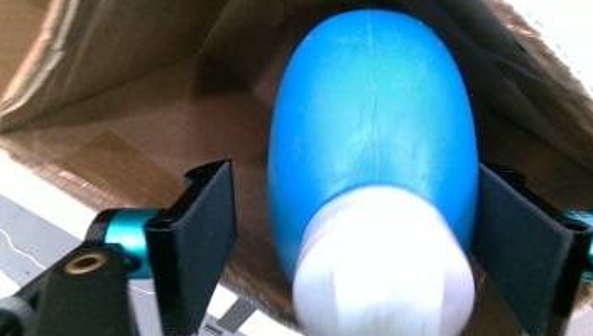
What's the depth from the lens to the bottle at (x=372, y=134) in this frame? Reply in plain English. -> Maybe 7.6 cm.
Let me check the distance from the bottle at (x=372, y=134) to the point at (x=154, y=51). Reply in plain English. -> Roughly 11.4 cm.
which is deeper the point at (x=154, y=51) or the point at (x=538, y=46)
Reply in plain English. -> The point at (x=154, y=51) is further away.
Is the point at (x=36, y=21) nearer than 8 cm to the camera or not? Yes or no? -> No.
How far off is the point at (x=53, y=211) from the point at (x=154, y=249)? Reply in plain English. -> ~32.1 cm
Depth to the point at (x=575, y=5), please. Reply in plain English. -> Close to 21.3 cm.
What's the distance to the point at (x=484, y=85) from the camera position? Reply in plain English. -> Estimated at 14.4 cm.
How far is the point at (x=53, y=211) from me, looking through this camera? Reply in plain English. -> 32.9 cm, roughly.
